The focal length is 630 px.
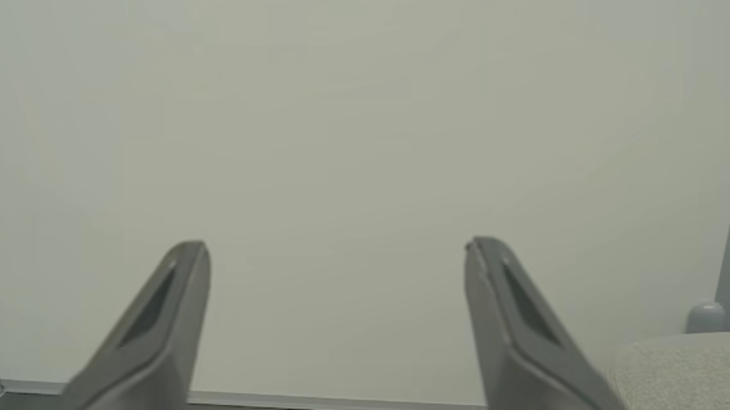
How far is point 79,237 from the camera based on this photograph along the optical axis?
0.783 metres

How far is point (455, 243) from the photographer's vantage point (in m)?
0.768

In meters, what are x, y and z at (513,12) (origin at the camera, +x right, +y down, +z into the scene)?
(0.154, -0.203, 0.661)

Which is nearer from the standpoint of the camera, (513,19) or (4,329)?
(513,19)

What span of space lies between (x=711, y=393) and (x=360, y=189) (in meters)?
0.415

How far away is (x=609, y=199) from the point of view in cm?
74.0

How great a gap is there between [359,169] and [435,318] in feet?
0.709

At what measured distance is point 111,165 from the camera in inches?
29.25

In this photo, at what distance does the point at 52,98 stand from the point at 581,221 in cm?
63.1

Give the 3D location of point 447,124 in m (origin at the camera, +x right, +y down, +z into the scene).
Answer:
(0.090, -0.091, 0.710)

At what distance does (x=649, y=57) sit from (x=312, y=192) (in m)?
0.395

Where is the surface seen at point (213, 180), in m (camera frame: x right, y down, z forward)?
(-0.182, -0.030, 0.746)

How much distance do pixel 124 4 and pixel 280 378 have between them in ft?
1.668

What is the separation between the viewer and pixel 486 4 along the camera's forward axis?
658 millimetres

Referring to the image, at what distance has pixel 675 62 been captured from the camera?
0.677 metres

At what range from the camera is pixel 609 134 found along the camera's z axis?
27.95 inches

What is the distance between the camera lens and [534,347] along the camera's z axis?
0.087 meters

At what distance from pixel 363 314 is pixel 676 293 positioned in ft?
1.223

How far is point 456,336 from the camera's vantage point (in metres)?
0.817

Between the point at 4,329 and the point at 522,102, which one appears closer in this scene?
the point at 522,102
